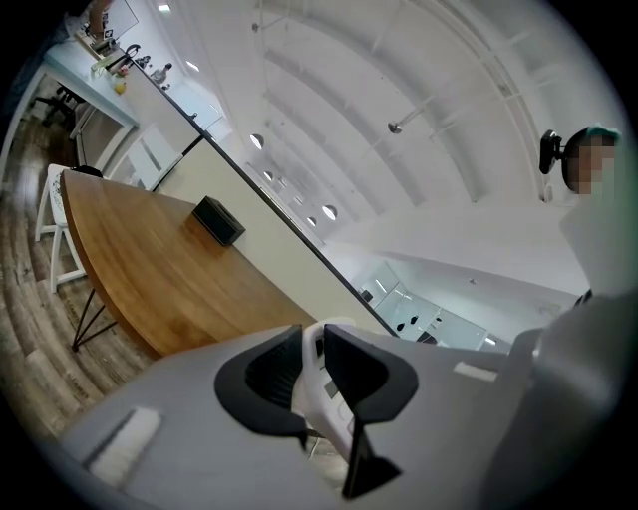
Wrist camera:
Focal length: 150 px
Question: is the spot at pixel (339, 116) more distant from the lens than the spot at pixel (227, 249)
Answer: yes

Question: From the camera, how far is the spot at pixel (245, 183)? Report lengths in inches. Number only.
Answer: 25.1

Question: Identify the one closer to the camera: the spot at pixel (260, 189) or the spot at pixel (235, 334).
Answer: spot at pixel (235, 334)

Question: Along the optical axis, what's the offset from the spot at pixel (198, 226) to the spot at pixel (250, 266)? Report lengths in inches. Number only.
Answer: 6.6

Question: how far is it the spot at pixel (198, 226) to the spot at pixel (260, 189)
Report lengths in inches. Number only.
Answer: 13.0

